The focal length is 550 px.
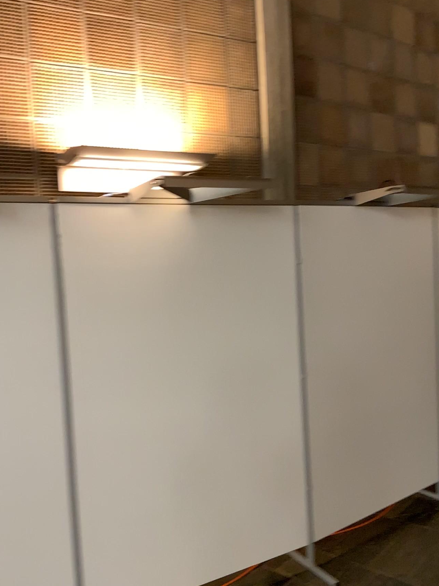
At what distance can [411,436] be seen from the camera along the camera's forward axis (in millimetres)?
3523

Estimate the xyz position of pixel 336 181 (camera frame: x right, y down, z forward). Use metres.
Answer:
(0.74, -0.70, 3.44)

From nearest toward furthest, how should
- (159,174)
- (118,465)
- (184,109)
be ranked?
(118,465)
(159,174)
(184,109)

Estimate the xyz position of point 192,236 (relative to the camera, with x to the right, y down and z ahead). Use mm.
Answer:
(-126, -266, 2553)

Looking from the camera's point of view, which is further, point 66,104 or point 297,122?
point 297,122

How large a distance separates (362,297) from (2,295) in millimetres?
1987

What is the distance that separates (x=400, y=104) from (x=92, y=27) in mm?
2270

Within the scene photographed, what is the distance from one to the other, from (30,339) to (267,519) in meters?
1.53

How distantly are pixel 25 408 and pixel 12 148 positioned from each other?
111cm

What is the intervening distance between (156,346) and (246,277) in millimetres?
576

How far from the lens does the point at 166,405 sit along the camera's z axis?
2.51m

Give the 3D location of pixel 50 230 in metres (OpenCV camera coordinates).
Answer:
(-0.69, -0.25, 2.22)

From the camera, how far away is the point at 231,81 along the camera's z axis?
293 centimetres

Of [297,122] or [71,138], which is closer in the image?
[71,138]

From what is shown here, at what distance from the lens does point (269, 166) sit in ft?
9.95

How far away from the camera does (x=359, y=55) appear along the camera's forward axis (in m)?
3.54

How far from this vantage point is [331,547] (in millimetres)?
3073

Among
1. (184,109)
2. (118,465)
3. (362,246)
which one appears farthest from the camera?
(362,246)

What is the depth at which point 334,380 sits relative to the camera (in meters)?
3.05

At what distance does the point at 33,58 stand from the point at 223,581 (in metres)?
2.68

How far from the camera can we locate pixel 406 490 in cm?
352

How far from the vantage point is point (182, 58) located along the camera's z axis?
2.78 meters
